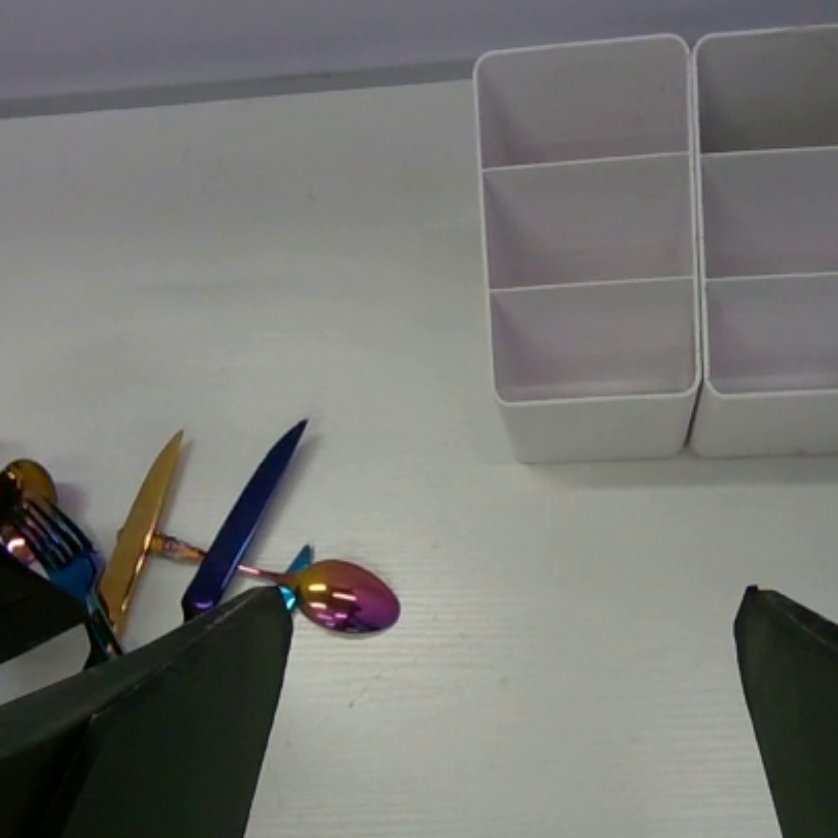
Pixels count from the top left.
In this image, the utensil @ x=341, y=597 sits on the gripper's left.
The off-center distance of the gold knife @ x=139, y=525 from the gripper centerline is 8 in to the left.
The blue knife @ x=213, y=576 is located 12 in from the end effector's fingertips.
